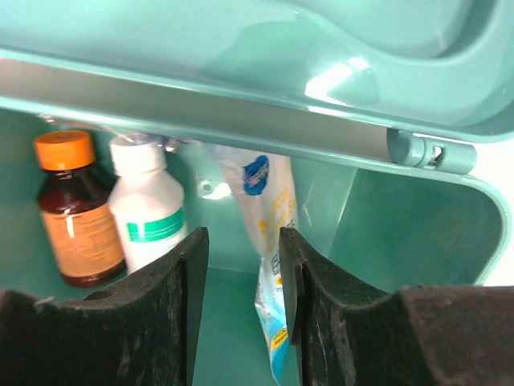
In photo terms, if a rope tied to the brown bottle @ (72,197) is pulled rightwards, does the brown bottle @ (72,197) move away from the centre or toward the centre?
toward the centre
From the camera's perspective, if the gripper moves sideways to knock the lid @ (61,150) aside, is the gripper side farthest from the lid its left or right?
right
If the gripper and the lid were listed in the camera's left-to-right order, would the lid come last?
no
